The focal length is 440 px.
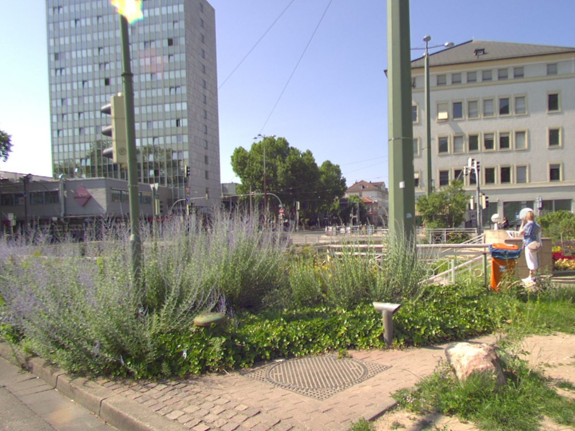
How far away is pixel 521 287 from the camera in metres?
6.92

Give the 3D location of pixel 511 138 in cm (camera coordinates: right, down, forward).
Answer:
(2436, -813, 4688)

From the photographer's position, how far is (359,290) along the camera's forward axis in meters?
5.86

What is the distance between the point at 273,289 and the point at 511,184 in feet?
155

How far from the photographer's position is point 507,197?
46.8m

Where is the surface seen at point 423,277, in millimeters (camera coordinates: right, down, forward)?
(1810, 804, 5725)

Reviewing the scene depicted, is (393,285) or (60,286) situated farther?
(393,285)

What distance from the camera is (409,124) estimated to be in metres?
6.76

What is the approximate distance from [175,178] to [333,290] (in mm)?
75526

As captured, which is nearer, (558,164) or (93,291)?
(93,291)

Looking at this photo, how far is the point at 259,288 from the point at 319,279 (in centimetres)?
105

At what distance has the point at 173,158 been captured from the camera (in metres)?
78.9

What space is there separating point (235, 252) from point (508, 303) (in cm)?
385

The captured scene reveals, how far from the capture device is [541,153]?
46001mm

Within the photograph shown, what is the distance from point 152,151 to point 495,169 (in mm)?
56888

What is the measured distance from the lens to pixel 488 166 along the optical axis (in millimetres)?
47512

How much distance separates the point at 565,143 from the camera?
4535 cm

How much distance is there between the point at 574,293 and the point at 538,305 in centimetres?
96

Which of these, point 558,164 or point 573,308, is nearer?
point 573,308

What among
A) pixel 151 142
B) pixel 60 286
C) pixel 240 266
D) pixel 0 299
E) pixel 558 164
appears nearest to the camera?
pixel 60 286

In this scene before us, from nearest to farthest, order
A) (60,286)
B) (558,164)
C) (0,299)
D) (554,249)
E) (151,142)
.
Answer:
(60,286) < (0,299) < (554,249) < (558,164) < (151,142)

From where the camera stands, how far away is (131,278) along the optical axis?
200 inches

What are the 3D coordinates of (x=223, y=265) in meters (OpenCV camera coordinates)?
(-0.80, 0.61, 5.58)
